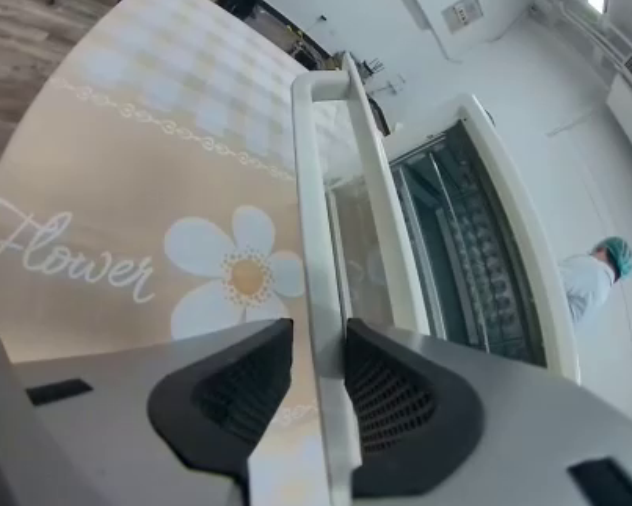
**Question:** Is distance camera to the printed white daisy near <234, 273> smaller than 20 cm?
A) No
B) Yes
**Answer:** A

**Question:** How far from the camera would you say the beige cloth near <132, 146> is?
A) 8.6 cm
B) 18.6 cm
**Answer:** B

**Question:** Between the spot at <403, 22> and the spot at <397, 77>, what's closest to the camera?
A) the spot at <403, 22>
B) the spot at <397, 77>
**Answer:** A

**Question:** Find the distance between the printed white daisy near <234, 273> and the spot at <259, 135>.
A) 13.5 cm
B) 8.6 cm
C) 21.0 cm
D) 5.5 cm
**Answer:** C

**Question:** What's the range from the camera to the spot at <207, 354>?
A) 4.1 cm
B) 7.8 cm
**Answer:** B

